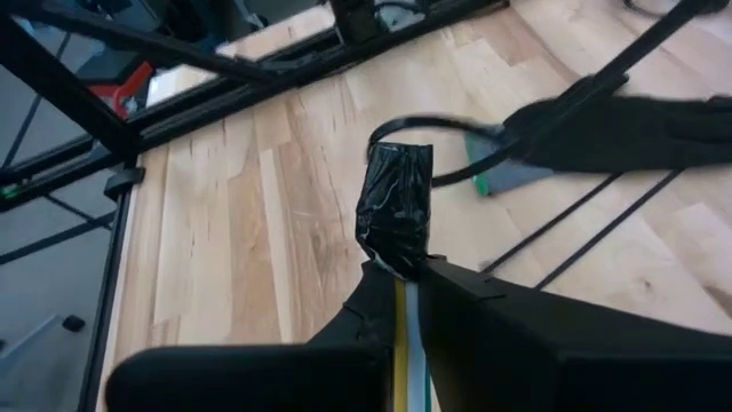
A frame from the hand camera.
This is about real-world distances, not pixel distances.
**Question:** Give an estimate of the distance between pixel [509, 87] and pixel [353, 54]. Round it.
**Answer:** Approximately 21 centimeters

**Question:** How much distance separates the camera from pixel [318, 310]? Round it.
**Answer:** Approximately 32 centimeters

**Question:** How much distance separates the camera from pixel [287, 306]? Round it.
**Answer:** Approximately 33 centimeters

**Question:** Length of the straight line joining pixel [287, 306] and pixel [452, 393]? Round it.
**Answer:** Approximately 28 centimeters

